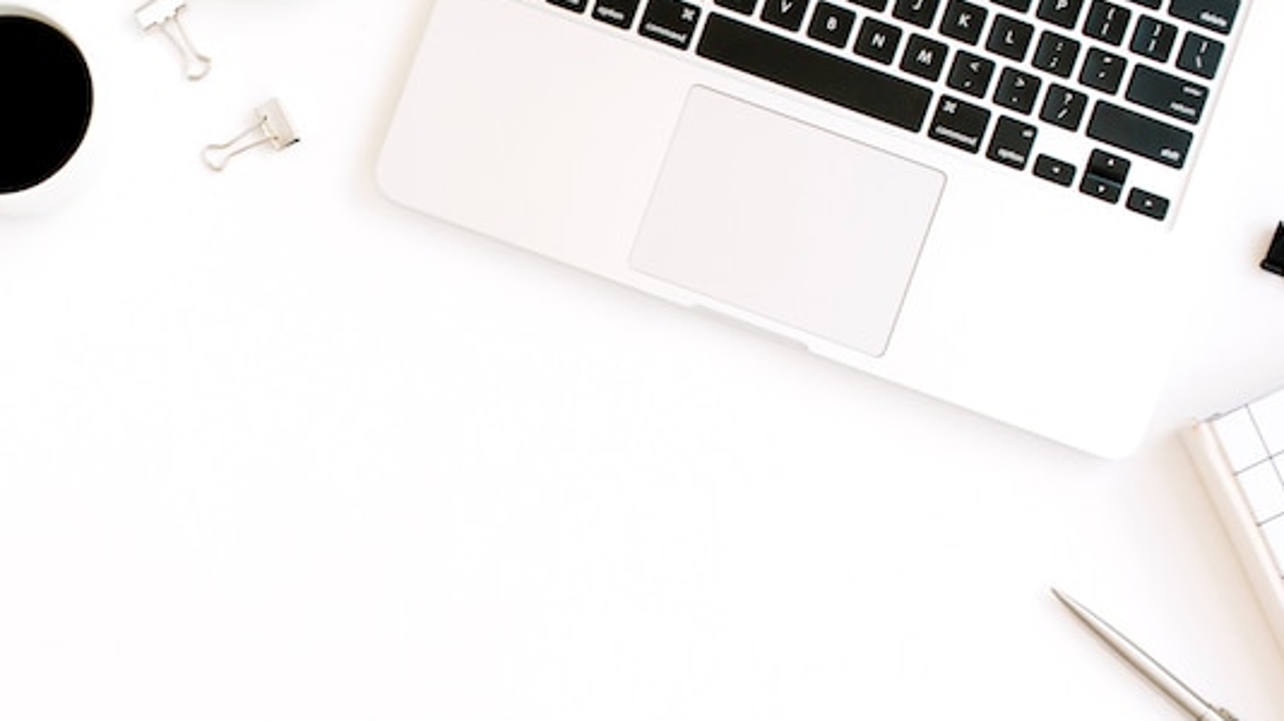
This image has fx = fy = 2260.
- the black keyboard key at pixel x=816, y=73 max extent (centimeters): 9.0
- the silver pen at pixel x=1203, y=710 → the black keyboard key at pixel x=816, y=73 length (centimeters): 29.2
